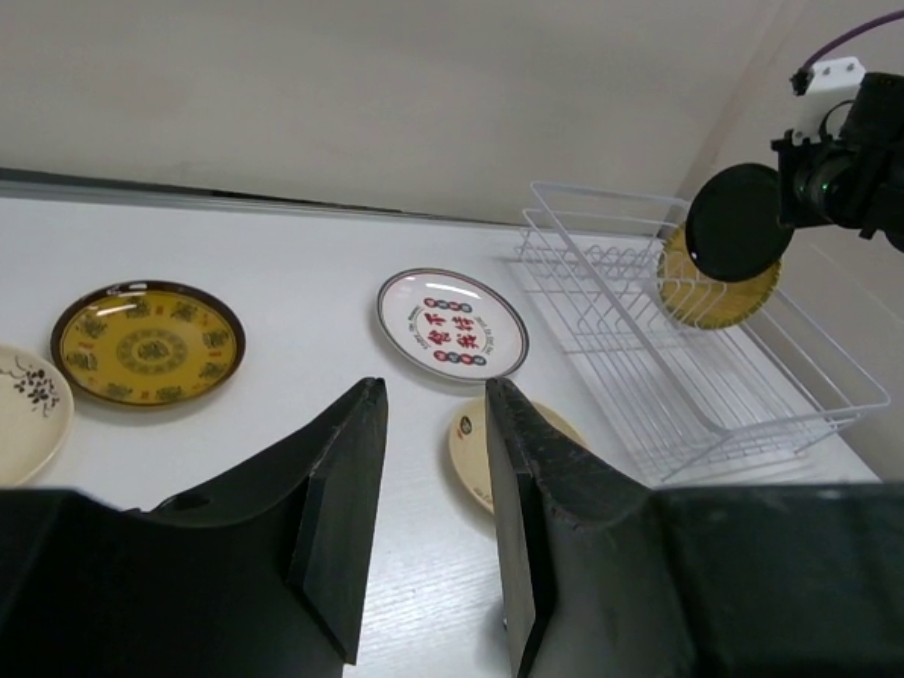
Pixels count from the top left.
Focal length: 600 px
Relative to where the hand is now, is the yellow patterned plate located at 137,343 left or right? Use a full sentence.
The lateral correction needed for the yellow patterned plate located at 137,343 is to the left.
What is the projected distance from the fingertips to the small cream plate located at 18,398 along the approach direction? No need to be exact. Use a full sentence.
In the pointing direction, the distance still to close between the jaws and the small cream plate located at 18,398 is 15cm.
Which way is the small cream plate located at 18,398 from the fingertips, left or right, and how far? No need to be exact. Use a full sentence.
Taken left-right from the claw, the small cream plate located at 18,398 is located 31cm left.
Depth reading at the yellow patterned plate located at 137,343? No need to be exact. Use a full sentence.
Seen from the camera, the yellow patterned plate located at 137,343 lies at a depth of 50cm.
